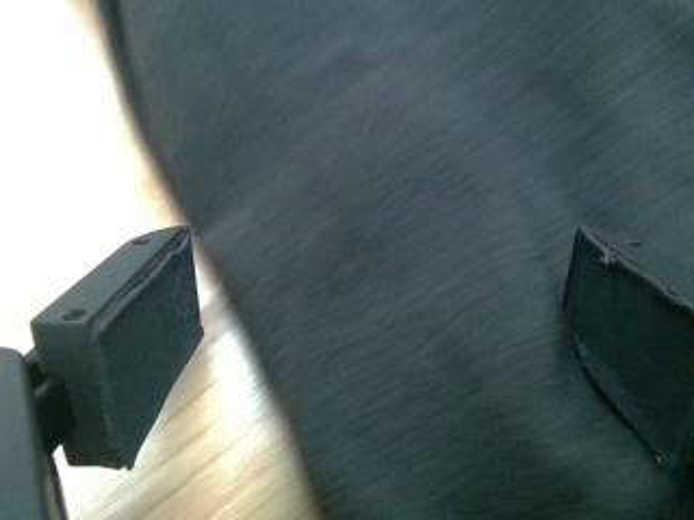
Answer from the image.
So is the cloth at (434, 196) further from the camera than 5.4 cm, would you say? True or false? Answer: true
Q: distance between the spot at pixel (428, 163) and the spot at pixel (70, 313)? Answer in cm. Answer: 9.7 cm
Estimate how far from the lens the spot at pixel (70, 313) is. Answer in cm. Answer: 6.9 cm
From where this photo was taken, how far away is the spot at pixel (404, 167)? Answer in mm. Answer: 131 mm
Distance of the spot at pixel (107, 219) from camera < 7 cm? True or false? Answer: false
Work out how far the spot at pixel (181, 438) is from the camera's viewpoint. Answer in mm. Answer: 102 mm
